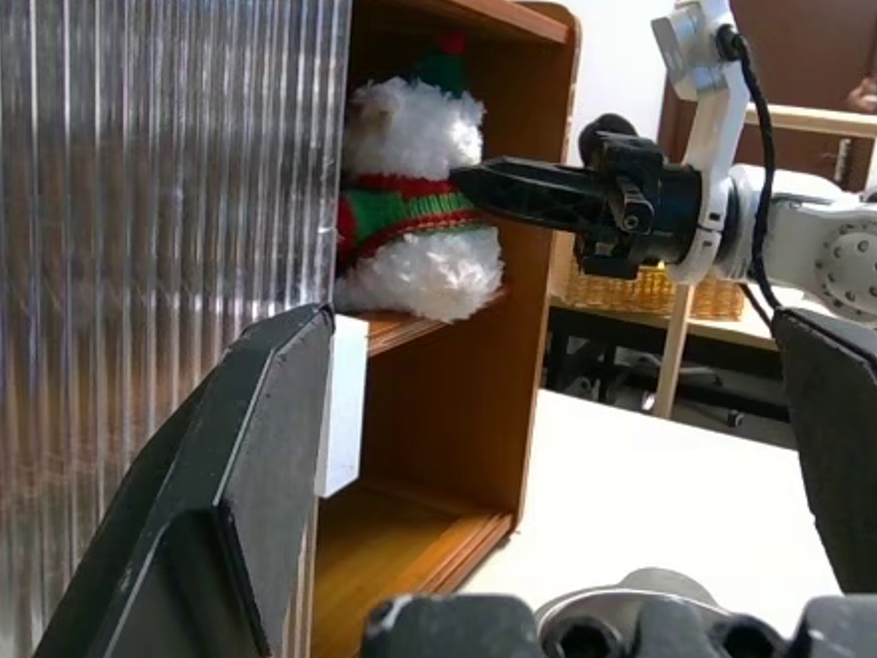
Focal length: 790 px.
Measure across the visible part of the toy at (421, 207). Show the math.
Actual span ≈ 14.4 cm
Opposite edges: (417, 313), (428, 55)
Span in the image = √((428 - 417)² + (313 - 55)²) = 258 px
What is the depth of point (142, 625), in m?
0.063
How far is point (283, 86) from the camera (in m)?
0.252
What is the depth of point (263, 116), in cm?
24.7
